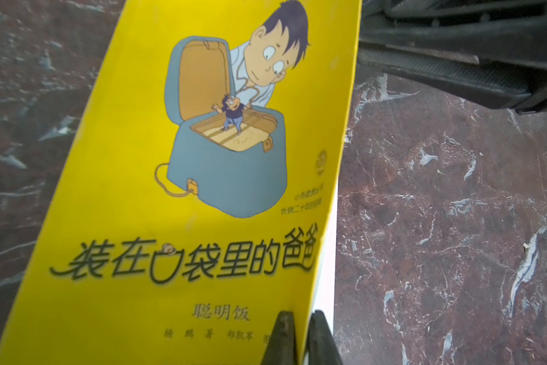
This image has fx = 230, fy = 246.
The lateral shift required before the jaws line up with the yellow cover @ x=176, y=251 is 6.0 cm to the left.
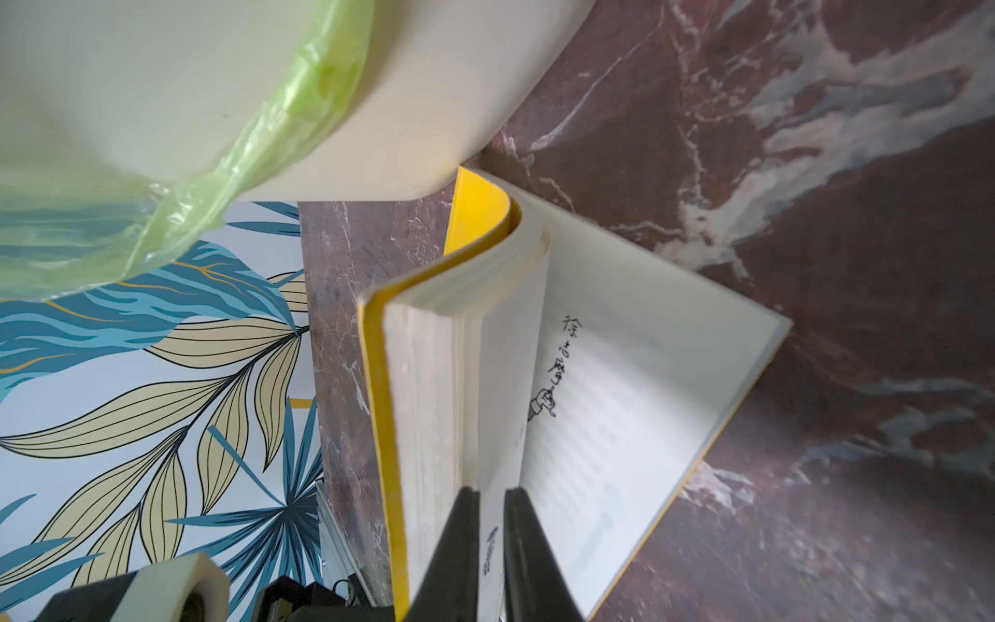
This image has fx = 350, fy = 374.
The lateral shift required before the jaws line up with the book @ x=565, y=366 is 3.2 cm to the right.
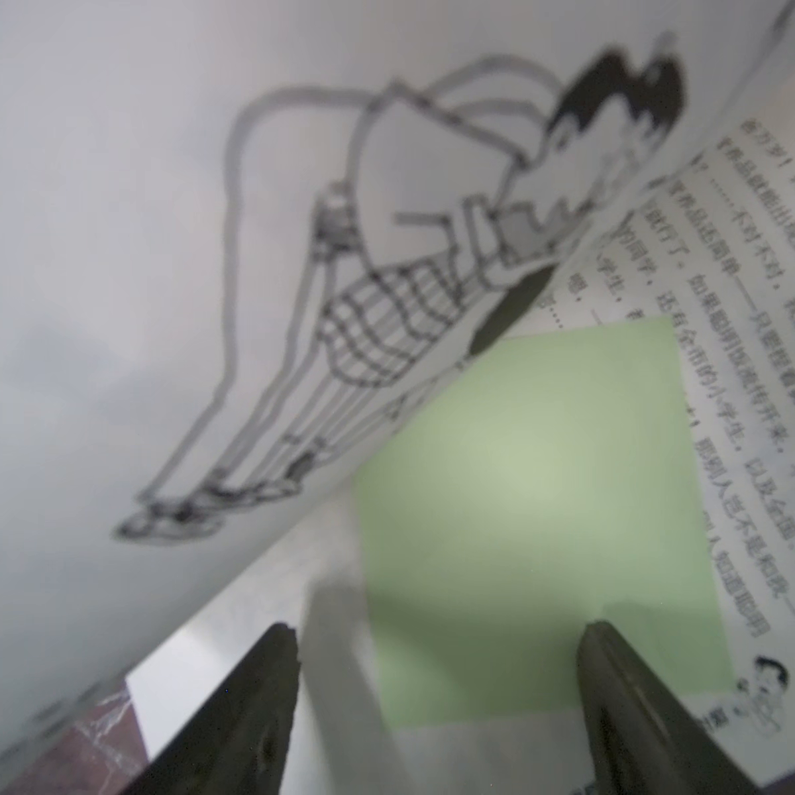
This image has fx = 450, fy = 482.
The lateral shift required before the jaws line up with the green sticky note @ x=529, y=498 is 2.0 cm to the right.
